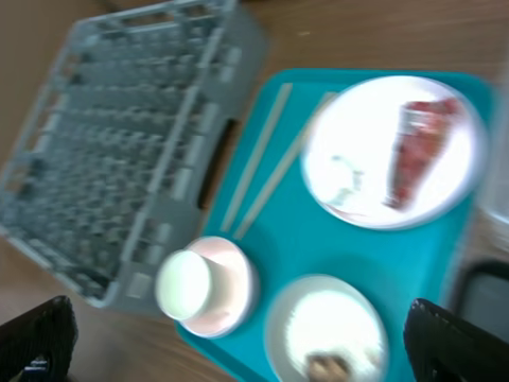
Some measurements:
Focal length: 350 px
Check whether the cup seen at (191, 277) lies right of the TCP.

nope

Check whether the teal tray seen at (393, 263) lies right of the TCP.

yep

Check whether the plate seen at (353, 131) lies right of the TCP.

yep

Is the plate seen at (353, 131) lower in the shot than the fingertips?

nope

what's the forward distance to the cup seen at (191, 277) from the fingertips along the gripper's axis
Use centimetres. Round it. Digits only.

24

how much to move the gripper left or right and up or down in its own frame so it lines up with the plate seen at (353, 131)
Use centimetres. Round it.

14 right; 4 down

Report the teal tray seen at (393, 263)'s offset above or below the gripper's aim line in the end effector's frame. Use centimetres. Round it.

15 down

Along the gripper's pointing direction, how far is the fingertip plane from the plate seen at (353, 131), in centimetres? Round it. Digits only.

35

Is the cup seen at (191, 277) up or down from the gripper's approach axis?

down

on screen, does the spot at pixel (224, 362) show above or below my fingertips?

below

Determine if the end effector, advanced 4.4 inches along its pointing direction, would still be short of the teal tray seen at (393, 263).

yep

